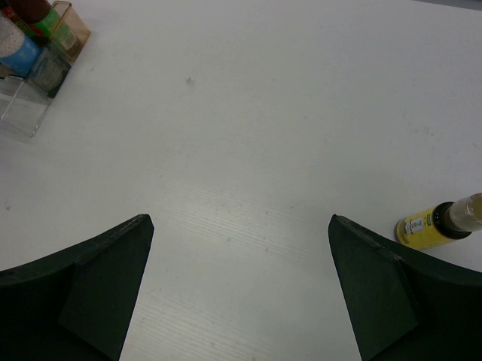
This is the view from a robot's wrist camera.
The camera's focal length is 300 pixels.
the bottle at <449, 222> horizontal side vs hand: right
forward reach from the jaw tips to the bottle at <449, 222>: 6.7 centimeters
